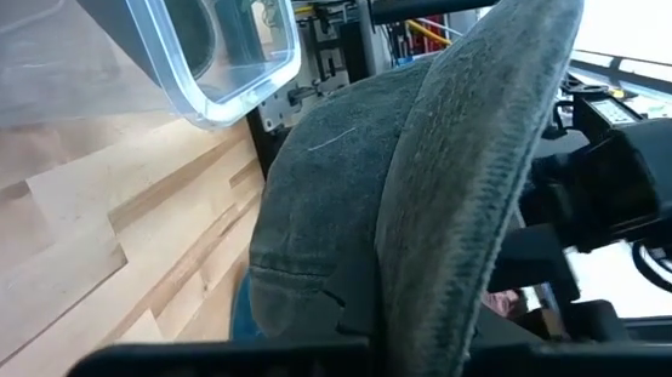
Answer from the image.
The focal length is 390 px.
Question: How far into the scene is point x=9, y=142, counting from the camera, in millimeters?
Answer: About 241 millimeters

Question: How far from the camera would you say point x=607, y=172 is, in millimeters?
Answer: About 197 millimeters

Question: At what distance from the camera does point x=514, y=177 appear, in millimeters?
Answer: About 63 millimeters

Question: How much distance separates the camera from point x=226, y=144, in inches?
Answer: About 19.2 inches

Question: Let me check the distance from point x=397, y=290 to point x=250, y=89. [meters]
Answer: About 0.174 meters

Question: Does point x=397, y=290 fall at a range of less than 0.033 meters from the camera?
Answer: No

